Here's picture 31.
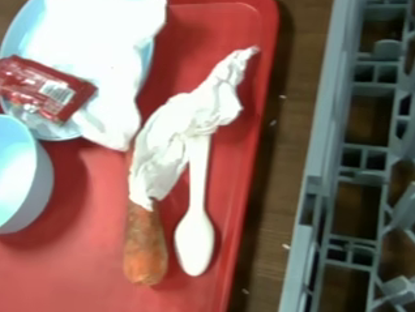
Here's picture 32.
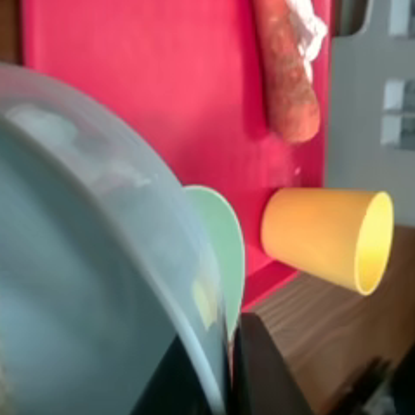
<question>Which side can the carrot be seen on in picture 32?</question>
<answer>Right</answer>
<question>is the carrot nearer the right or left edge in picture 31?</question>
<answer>Left</answer>
